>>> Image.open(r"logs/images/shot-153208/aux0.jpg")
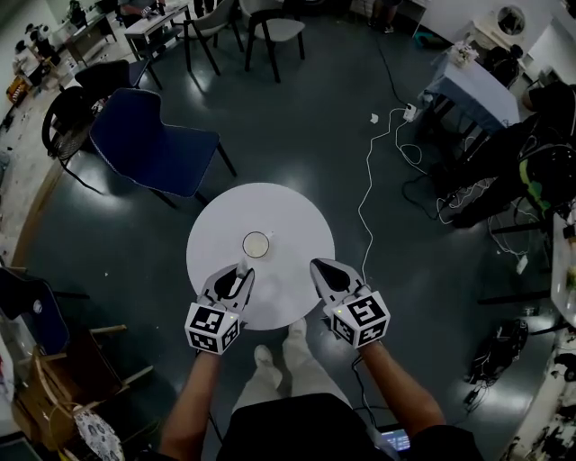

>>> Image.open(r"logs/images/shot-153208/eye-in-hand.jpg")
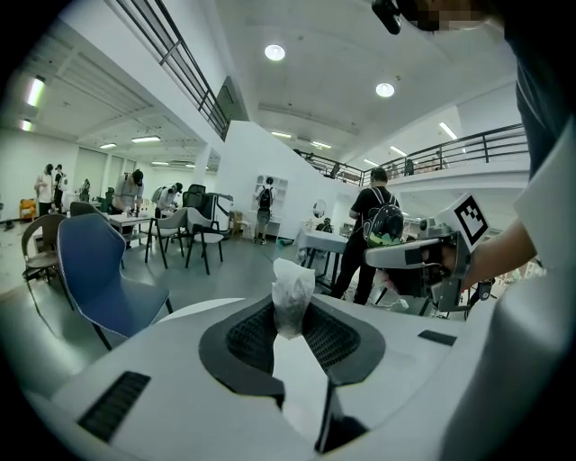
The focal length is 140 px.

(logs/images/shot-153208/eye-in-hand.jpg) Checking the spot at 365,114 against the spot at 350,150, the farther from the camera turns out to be the spot at 350,150.
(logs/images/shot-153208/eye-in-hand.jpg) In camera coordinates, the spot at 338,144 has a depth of 27.8 feet.
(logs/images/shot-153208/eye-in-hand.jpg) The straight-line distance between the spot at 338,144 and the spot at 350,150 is 3.3 feet.
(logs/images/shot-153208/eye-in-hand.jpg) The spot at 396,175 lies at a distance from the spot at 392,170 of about 1.1 feet.
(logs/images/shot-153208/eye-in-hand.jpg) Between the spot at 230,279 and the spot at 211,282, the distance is 0.9 feet.
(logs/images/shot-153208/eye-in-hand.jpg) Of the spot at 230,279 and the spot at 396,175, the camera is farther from the spot at 396,175.
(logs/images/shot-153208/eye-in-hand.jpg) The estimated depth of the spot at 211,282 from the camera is 5.4 feet.
